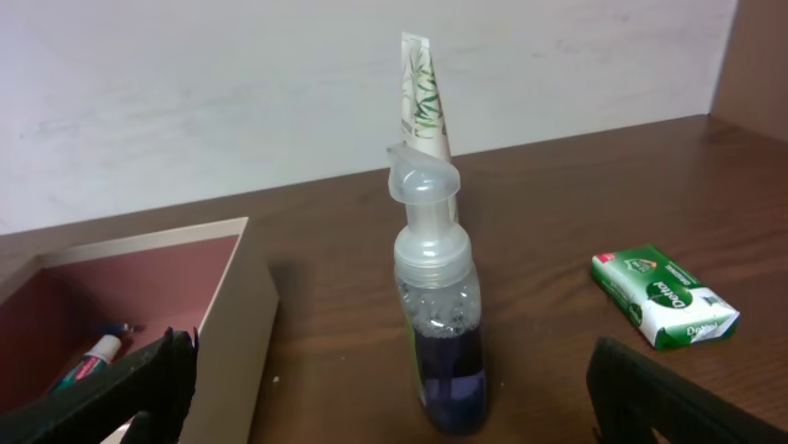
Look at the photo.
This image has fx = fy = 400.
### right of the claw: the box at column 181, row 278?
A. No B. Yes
A

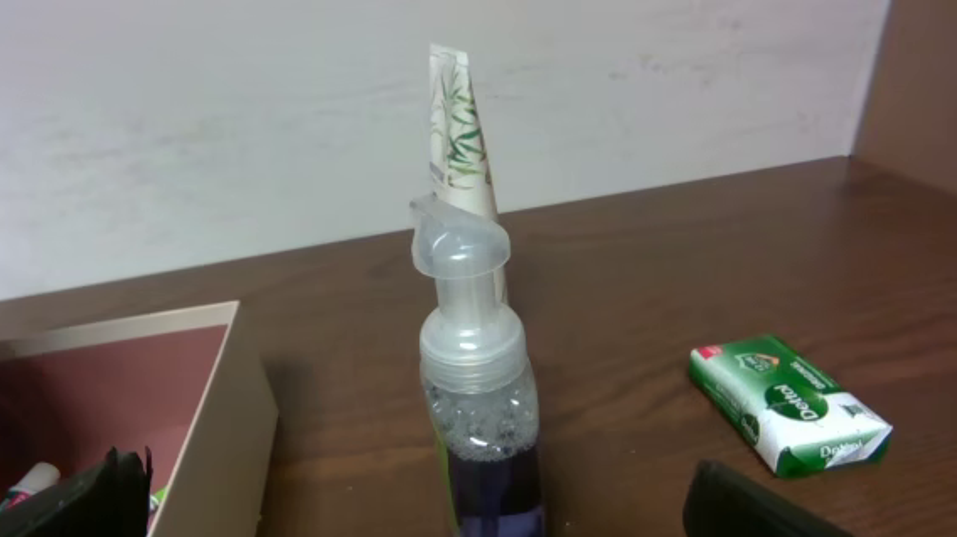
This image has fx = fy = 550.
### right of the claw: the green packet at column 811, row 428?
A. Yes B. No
A

